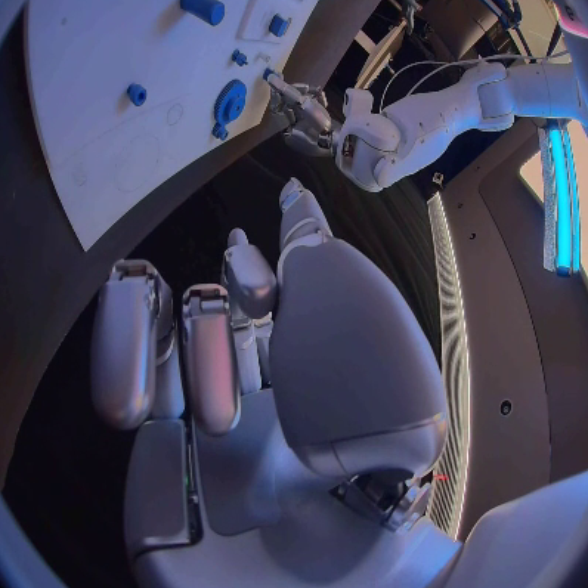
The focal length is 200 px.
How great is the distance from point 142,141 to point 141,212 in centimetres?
11.9

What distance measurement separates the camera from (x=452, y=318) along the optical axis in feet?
4.485

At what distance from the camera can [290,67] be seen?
0.984ft

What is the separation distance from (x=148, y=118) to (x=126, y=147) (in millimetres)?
32

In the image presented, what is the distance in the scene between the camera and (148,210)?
0.252 metres

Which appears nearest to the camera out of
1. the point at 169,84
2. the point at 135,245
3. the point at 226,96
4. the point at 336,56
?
the point at 169,84

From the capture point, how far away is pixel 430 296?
4.792 ft

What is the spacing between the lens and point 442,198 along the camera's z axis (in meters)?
2.330

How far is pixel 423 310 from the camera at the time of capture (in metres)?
1.311

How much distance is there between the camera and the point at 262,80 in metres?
0.261

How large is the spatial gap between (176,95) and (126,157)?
0.075 meters

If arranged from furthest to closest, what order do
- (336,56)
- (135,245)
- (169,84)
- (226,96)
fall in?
(336,56) → (135,245) → (226,96) → (169,84)

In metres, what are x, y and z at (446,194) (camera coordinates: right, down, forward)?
(2.304, -1.140, 2.295)

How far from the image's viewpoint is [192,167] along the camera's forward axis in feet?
0.975

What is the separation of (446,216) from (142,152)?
9.846ft

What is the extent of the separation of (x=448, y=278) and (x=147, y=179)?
2208mm

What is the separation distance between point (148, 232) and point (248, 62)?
274 millimetres

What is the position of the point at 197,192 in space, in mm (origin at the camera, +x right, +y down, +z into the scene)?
(-203, -166, 363)

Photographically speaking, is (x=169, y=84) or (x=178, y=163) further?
(x=178, y=163)

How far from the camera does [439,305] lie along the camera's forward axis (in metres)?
1.542

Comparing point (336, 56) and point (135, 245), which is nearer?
point (135, 245)

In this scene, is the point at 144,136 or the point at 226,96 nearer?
the point at 144,136

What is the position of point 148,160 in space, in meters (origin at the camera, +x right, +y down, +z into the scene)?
(-0.171, -0.121, 0.173)
